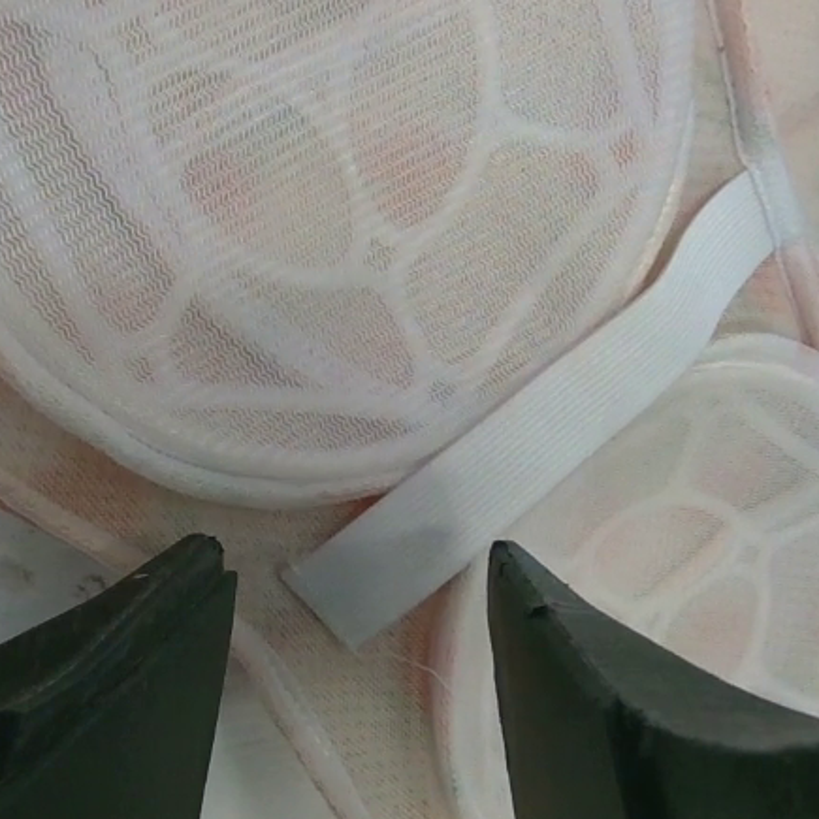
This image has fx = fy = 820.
Prompt: Should someone who says the smaller cup located at [738, 529] appears left of the gripper in the wrist camera view be corrected?
Response: yes

Prompt: Trimming a strip off just one side edge, which side, left or right, would you crop to cut out the smaller cup located at [738, 529] but keep the white strap located at [569, 424]?
Response: right

